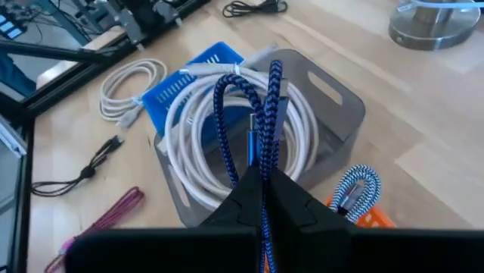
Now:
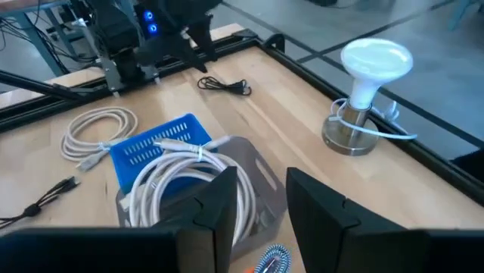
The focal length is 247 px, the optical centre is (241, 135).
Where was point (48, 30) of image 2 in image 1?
[76, 15]
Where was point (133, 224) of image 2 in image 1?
[175, 166]
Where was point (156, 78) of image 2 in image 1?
[177, 19]
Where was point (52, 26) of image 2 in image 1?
[79, 11]
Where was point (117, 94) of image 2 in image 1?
[141, 46]
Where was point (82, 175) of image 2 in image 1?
[124, 133]
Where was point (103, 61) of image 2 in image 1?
[121, 17]
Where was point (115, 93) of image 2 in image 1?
[139, 46]
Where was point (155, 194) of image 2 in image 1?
[193, 131]
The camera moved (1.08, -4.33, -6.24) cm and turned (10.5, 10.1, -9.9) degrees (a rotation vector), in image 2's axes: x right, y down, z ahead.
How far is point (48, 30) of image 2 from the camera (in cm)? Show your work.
Same point in image 1: (76, 15)
Lens distortion: small
Corrected for the turn = (76, 15) rotated by (-10.5, -10.1, 9.9) degrees = (44, 24)
Disparity in y = 24 - 30 = -6 px, too small to triangulate
Depth by eye ~ 277.9 cm
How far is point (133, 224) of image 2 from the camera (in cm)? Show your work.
Same point in image 1: (175, 166)
Lens distortion: small
Corrected for the turn = (175, 166) rotated by (-10.5, -10.1, 9.9) degrees = (113, 200)
Disparity in y = 200 - 224 = -24 px
Pixels from centre = 200 - 135 = 65 px
Depth = (focal length * move down - pixels from centre * move ahead) / disparity = (247 * (-4.33) - 65 * (-6.24)) / (-24) = (-1069.51 - (-405.6)) / (-24) = -663.91 / (-24) = 27.7 cm
